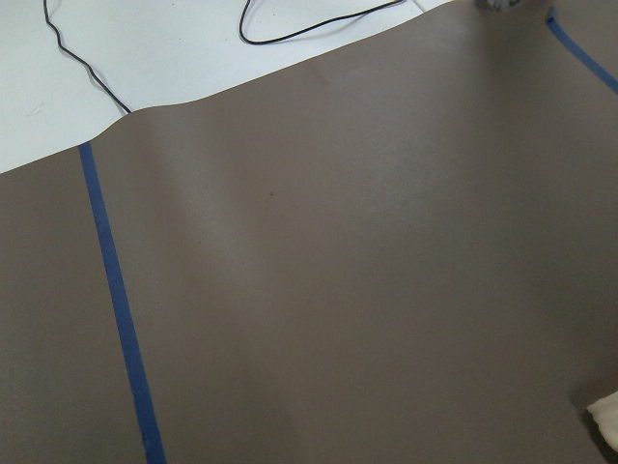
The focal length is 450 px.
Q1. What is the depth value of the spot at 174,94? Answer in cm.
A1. Approximately 53.3 centimetres.

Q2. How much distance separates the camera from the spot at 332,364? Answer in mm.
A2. That's 263 millimetres.

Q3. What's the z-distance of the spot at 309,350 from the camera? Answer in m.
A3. It's about 0.268 metres away.

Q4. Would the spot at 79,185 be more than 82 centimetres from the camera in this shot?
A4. no

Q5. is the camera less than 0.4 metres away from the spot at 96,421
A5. yes

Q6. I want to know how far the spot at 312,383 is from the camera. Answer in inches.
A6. Roughly 10.2 inches.

